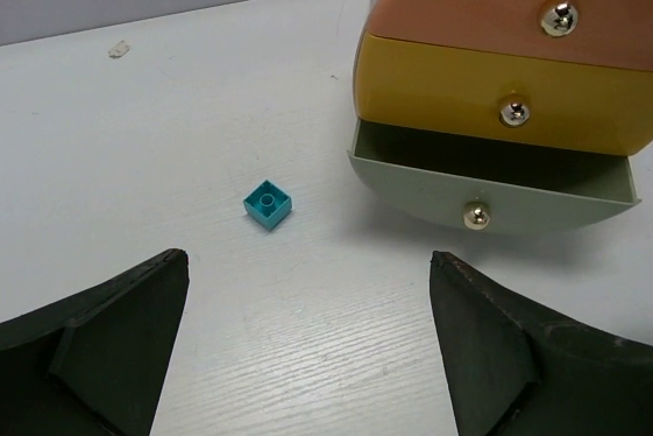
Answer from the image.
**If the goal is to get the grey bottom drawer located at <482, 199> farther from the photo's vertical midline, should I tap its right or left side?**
Left

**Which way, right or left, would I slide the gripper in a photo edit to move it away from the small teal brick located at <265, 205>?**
Right

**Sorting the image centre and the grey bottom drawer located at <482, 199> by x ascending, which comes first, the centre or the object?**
The centre

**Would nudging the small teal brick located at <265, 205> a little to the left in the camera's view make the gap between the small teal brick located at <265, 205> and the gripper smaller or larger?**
Larger

